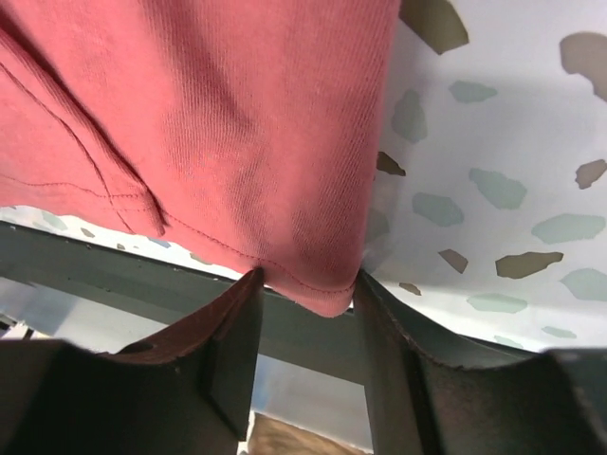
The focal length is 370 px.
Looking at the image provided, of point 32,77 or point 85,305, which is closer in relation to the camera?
point 32,77

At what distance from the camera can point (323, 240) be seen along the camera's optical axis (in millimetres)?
117

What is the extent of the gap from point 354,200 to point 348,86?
34 mm

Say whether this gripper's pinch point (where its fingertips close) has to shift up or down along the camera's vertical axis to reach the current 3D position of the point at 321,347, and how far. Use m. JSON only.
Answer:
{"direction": "down", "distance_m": 0.052}

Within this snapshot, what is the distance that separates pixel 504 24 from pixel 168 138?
0.087 metres

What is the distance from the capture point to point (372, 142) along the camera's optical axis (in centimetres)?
8.6

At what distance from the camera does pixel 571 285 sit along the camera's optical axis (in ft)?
0.366

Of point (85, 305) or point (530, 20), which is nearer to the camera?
point (530, 20)

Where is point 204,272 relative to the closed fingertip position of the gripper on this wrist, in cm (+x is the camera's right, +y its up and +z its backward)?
(-5.7, -0.3, -5.3)

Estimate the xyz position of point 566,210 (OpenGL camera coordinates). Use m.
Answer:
(0.062, 0.005, -0.089)

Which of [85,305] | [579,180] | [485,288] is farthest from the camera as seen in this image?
[85,305]

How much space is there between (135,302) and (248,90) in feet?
0.831

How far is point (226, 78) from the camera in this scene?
3.44 inches

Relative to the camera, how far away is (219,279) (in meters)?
0.202

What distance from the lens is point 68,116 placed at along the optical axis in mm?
116

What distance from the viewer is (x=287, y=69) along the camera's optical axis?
7.7 centimetres

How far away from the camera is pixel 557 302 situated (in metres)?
0.121

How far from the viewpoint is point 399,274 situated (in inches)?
5.45

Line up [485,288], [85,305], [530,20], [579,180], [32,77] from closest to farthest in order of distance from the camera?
[530,20], [579,180], [32,77], [485,288], [85,305]

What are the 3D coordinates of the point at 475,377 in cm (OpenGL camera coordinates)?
(2.0, -1.7, -4.5)

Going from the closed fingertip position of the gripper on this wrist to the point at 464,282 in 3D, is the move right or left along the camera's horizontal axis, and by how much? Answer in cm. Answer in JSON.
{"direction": "right", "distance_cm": 5.4}

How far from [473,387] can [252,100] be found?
75mm

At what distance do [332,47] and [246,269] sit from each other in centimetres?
10.4

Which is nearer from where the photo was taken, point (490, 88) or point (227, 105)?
point (490, 88)

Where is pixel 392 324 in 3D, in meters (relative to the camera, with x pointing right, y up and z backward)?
(0.019, -0.022, -0.088)

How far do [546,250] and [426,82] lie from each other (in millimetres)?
62

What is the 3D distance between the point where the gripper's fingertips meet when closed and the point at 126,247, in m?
0.121
